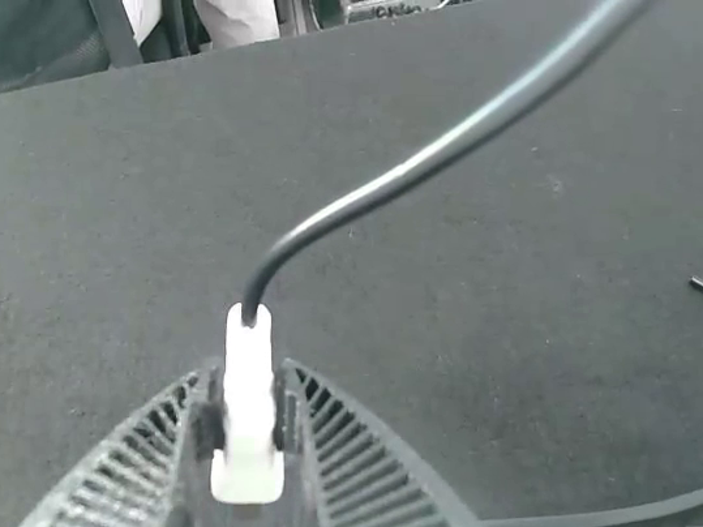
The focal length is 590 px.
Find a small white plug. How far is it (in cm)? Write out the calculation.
Position in the image: (247, 431)
Edge pixels: (247, 326), (247, 504)
Size in the image = 504 - 326 = 178 px
Physical size ~ 4.1 cm
Depth = focal length * physical size / size in the image = 590 * 4.1 / 178 = 13.6 cm
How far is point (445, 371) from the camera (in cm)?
24.0
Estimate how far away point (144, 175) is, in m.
0.337
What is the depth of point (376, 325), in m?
0.257
